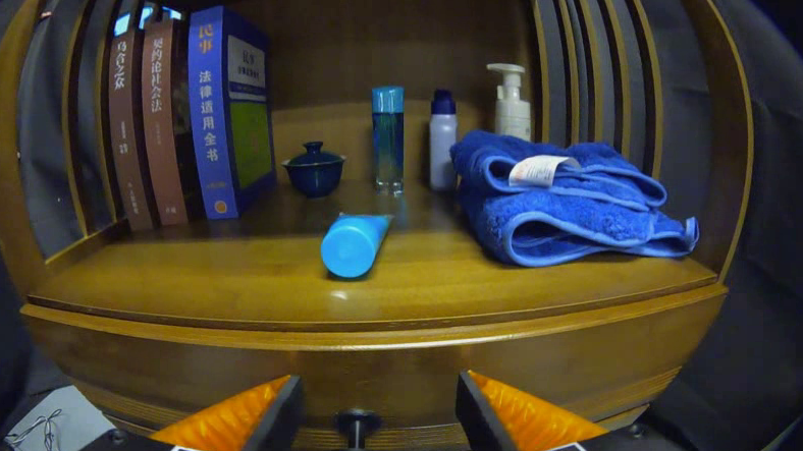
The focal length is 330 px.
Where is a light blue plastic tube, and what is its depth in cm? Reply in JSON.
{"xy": [354, 243], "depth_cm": 18.2}
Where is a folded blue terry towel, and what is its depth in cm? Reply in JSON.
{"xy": [566, 210], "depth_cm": 18.2}
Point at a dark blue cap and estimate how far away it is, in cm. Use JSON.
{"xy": [443, 104], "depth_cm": 34.2}
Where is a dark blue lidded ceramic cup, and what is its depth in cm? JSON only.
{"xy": [314, 168], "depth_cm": 34.5}
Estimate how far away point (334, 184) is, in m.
0.377
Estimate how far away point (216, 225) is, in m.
0.299
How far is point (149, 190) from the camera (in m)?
0.286
